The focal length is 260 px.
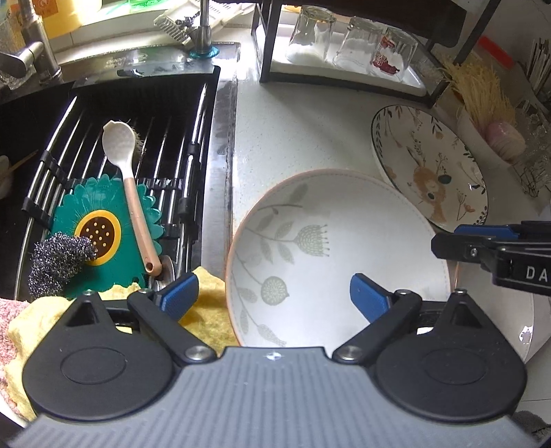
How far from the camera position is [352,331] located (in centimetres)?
19.2

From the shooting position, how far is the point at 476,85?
0.23m

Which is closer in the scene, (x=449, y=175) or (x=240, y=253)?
(x=240, y=253)

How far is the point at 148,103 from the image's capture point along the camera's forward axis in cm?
31.6

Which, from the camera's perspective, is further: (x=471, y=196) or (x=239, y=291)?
(x=471, y=196)

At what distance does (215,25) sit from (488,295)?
1.738ft

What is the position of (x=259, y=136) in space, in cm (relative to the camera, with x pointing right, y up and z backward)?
(-1.7, 8.4, -26.2)

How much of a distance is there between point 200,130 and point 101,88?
197 mm

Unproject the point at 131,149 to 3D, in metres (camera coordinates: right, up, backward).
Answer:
(-0.185, 0.088, -0.290)

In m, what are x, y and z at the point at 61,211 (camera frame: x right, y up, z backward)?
(-0.288, 0.009, -0.261)

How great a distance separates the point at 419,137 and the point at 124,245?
396 mm

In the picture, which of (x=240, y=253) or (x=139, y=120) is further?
(x=139, y=120)

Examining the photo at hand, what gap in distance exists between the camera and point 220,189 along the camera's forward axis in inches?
9.02

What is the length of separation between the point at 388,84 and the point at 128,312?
1.324 feet

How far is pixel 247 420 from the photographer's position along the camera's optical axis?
3.8 centimetres

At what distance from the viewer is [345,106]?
0.31 meters

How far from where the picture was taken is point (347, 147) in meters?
0.28

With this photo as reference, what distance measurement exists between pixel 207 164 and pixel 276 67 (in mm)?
164

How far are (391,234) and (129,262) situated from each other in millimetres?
273

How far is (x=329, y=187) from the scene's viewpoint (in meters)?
0.21

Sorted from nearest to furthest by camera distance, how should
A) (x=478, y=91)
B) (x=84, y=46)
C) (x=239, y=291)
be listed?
(x=239, y=291), (x=478, y=91), (x=84, y=46)

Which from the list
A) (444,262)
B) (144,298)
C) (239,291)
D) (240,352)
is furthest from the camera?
(444,262)

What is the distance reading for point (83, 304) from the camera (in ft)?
0.25
